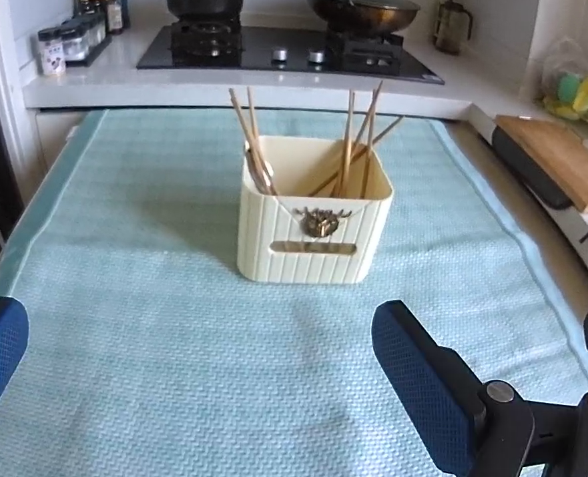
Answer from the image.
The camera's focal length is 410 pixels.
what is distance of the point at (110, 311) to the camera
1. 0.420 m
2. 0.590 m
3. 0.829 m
1. 0.420 m
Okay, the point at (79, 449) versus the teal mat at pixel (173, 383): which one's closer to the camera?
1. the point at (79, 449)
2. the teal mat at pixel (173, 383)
1. the point at (79, 449)
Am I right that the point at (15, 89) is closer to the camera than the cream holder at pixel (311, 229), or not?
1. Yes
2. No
2. No
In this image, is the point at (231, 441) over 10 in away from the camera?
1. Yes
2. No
1. Yes
